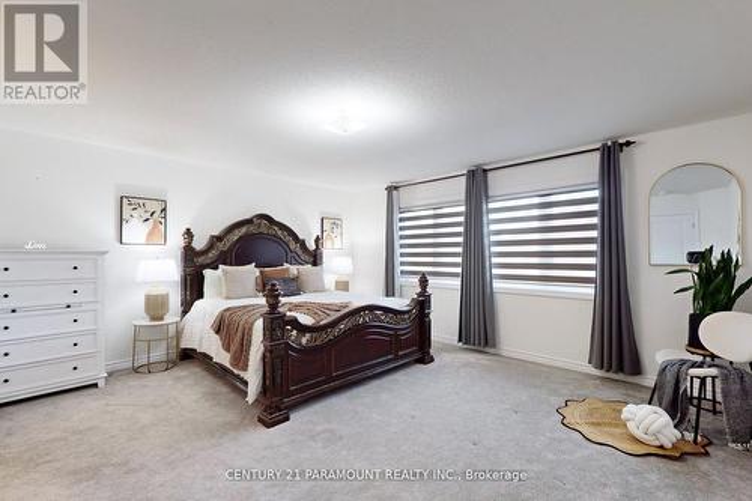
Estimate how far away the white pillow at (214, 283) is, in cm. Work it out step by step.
Edges: (213, 269), (213, 298)
Physical size: about 35.5 cm
Size in pixels = 298 - 269 = 29 px
Focal length: about 350 px
Distance from the camera = focal length * physical size / size in pixels = 350 * 35.5 / 29 = 428.4 cm
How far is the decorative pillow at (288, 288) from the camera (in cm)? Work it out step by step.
Edges: (275, 280), (301, 294)
Physical size: about 38.8 cm
Size in pixels = sqrt((301 - 275)^2 + (294 - 280)^2) = 30 px
Distance from the camera = focal length * physical size / size in pixels = 350 * 38.8 / 30 = 452.7 cm
